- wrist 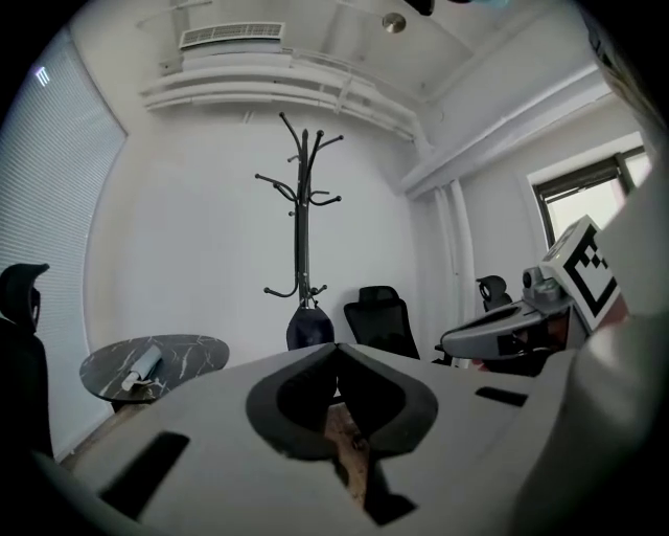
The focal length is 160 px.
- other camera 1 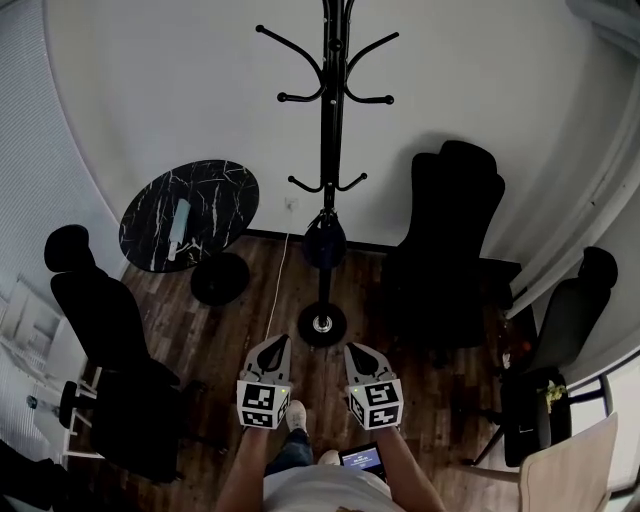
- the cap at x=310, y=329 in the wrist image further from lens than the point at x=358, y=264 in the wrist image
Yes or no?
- No
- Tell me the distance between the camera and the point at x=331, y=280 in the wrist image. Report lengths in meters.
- 1.217 meters
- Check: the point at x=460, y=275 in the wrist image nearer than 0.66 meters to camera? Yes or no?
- No
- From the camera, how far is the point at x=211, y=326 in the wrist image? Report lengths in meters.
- 0.883 meters
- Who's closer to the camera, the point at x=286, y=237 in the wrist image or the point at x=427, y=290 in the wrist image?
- The point at x=286, y=237 in the wrist image
